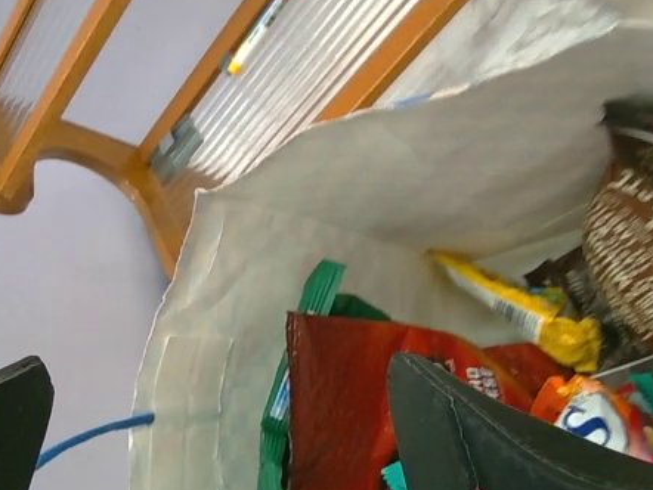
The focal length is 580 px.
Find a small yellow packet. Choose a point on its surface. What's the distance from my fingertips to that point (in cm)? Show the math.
Where the fingertips would meet: pixel (218, 366), depth ≈ 14.9 cm
Small yellow packet: pixel (571, 341), depth ≈ 33.0 cm
Ahead = object depth − fingertip depth = 33.0 − 14.9 = 18.1 cm
Right of the fingertips ≈ 19.3 cm
Down from the fingertips ≈ 0.9 cm
Distance = √(ahead² + right² + down²) = √(18.1² + 19.3² + 0.9²) = 26.5 cm
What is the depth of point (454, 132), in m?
0.21
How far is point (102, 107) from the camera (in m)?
0.44
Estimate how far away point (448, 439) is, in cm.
10.7
